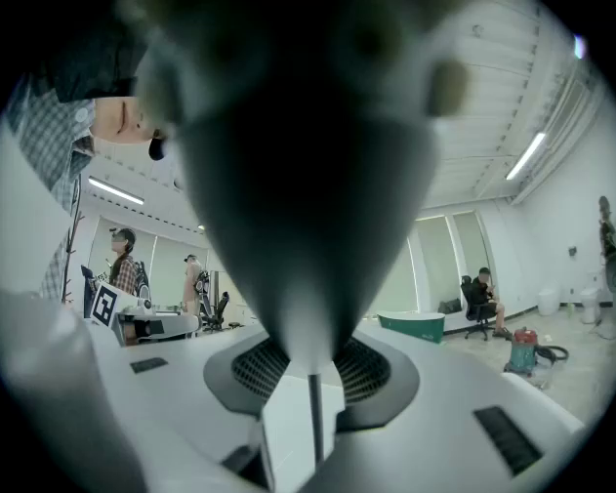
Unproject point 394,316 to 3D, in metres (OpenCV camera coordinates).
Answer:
(1.617, 1.312, 2.369)

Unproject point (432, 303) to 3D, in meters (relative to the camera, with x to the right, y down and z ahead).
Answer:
(2.761, 1.251, 2.567)

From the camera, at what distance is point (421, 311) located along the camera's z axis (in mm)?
2653

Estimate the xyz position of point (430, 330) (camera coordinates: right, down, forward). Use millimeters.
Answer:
(2139, 1475, 1938)

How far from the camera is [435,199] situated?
269.8 cm

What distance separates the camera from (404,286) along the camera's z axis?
3042 mm

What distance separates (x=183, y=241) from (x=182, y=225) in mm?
545

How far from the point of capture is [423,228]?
301.2 centimetres

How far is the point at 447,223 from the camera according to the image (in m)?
2.724

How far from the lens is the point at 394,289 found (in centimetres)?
314.5

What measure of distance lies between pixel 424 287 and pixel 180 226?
7085 millimetres

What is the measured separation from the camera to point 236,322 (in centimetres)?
406.0

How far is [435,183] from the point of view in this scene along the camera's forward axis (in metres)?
2.284

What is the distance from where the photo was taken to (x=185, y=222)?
384.0cm
